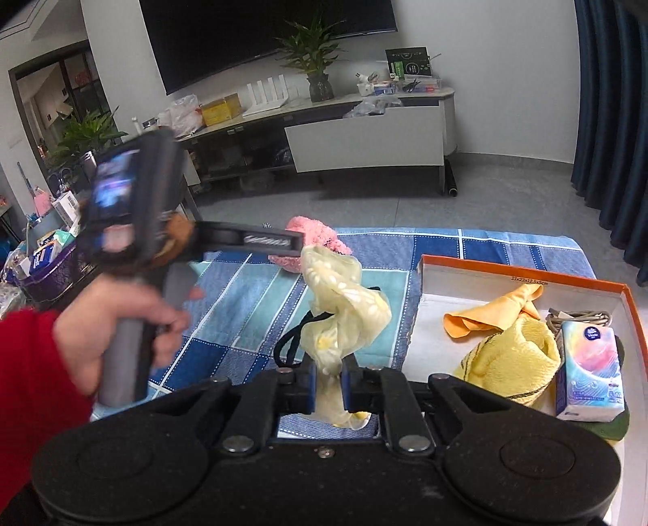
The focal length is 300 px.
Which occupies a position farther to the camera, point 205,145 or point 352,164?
point 205,145

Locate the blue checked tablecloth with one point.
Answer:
[243, 308]

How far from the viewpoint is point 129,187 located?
13.7cm

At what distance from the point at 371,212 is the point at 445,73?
0.793m

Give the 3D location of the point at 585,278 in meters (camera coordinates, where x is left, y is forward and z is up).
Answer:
(-0.244, 0.206, 0.005)

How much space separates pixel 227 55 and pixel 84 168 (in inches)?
42.38

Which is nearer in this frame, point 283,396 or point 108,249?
point 283,396

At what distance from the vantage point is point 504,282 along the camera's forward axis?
0.248 m

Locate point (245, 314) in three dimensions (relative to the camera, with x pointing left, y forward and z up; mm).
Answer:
(92, 337, -35)

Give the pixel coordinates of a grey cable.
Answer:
(579, 316)

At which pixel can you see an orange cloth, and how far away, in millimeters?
(494,312), 227 millimeters

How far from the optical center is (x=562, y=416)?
138 mm

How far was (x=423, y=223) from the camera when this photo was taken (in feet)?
3.494

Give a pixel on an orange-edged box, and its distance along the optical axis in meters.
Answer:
(523, 271), 0.234 meters

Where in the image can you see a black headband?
(290, 344)

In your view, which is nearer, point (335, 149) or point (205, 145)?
point (335, 149)

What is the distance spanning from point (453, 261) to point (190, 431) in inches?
10.19

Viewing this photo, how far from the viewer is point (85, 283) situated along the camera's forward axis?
41.3 centimetres

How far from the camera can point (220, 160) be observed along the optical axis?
4.706 feet

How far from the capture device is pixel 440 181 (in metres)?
1.160

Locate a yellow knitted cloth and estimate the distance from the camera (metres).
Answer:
(514, 360), 0.166 metres

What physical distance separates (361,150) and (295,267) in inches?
34.42

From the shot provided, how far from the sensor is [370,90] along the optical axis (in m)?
1.012
